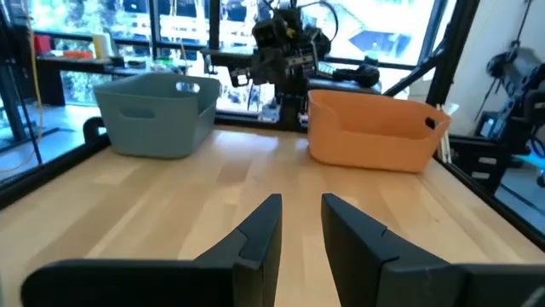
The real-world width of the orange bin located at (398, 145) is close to 10 inches.
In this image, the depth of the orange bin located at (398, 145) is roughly 21 inches.
